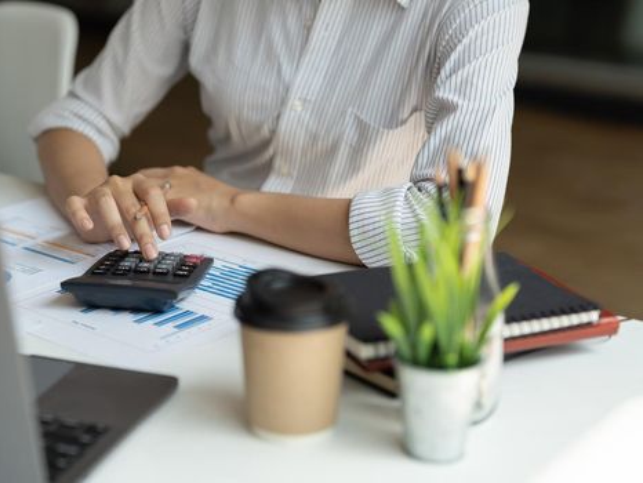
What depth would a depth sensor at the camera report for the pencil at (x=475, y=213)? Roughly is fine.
4 feet
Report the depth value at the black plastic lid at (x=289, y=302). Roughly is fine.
4 feet
